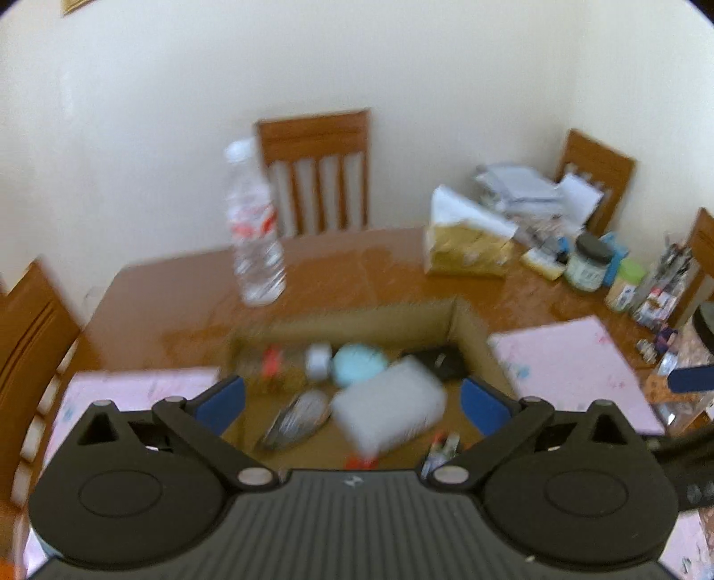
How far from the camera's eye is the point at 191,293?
1.600 feet

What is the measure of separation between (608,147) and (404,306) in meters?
1.28

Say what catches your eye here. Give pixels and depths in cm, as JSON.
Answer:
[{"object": "white container", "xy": [388, 408], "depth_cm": 26.6}, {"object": "light-blue round case", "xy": [359, 364], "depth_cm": 33.2}, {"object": "black flat case", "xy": [440, 362], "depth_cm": 34.6}, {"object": "cardboard box", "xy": [473, 330], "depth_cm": 32.2}]

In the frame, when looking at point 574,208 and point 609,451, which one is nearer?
point 609,451

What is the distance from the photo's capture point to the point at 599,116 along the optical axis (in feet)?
3.01

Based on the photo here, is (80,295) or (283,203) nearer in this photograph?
(283,203)

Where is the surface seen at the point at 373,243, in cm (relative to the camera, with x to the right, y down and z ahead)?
(3.5, -10.0, 58.2)

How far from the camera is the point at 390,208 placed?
4.285 feet

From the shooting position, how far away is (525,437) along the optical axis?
0.07 m

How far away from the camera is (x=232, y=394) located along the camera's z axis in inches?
4.81

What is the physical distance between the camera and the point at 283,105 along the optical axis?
985 millimetres

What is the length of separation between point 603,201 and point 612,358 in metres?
0.99

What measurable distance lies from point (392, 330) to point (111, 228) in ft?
4.40

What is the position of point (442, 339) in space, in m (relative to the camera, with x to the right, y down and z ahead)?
(0.105, 0.047, 0.383)

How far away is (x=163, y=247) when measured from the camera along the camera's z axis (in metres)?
1.22

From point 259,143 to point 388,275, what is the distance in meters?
0.78

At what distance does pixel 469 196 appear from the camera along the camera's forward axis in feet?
4.36

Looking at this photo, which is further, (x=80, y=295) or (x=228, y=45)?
(x=80, y=295)
